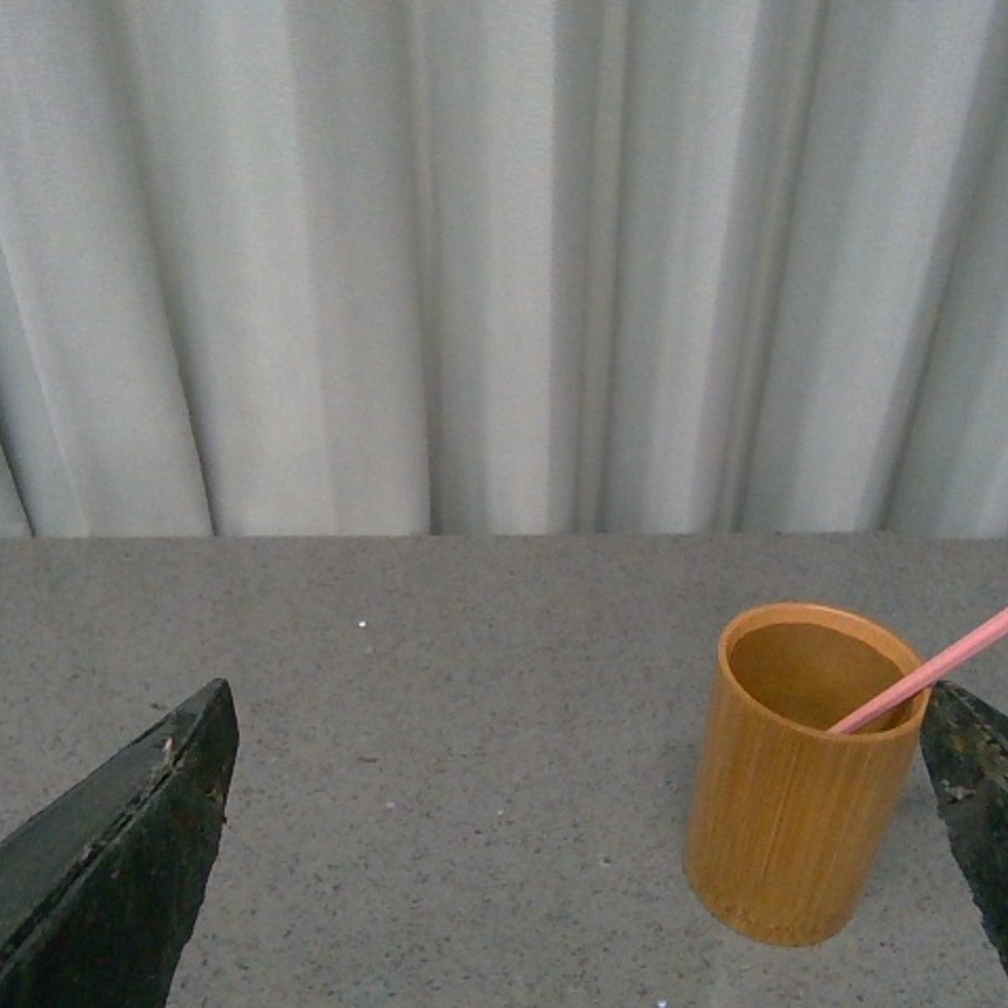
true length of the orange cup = 14.8 cm
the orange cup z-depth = 32.9 cm
